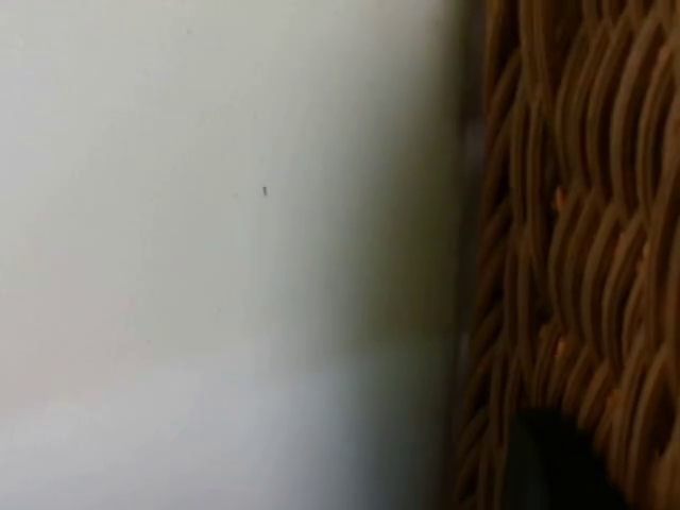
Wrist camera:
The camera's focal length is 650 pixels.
Can you tell how far the point at (244, 473) is from the camera?
Options: 0.068 m | 0.140 m | 0.033 m | 0.291 m
-> 0.140 m
Can you tell how far the point at (519, 154) is from the camera?
Options: 0.125 m | 0.059 m
-> 0.125 m
Can you tell how far the point at (375, 358) is from the camera?
Options: 0.154 m | 0.045 m | 0.083 m | 0.284 m
-> 0.154 m
Can you tell how far the point at (248, 167) is from the camera?
Options: 0.248 m | 1.049 m | 0.510 m | 0.120 m
-> 0.120 m
Can you tell how far the point at (201, 475) is from the camera?
Options: 0.071 m | 0.038 m | 0.133 m
-> 0.133 m
Can you tell how far the point at (461, 128) is from the camera?
Options: 0.265 m | 0.470 m | 0.834 m | 0.149 m
-> 0.149 m
How far away does the point at (15, 296) sit from the point where this was shot?
Options: 0.101 m | 0.065 m
-> 0.101 m
